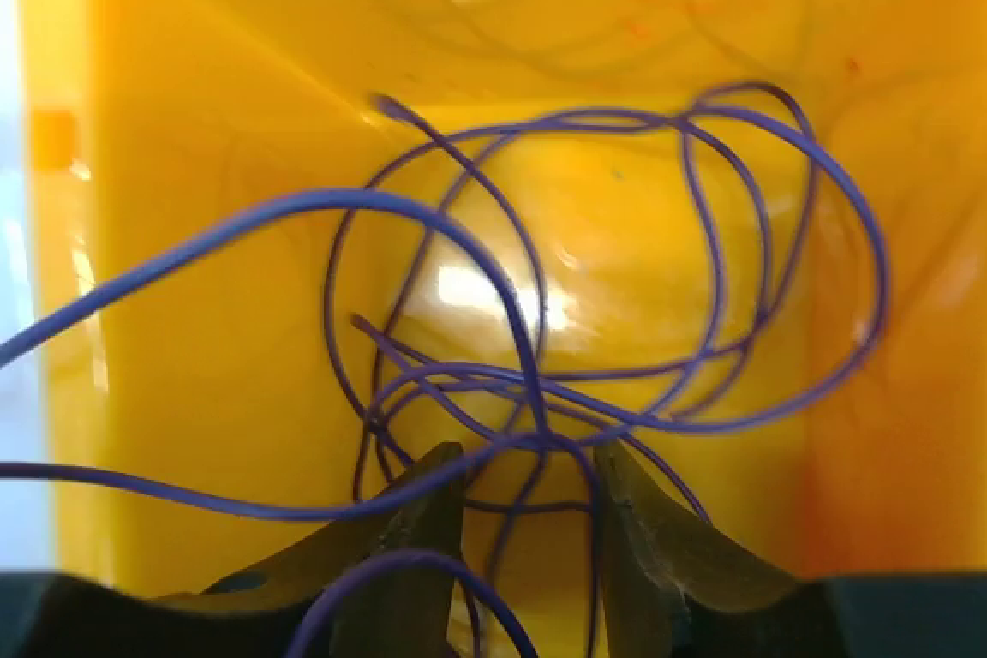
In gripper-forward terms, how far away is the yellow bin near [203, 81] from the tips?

approximately 0.009 m

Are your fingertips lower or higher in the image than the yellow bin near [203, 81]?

lower

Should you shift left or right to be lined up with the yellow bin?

left

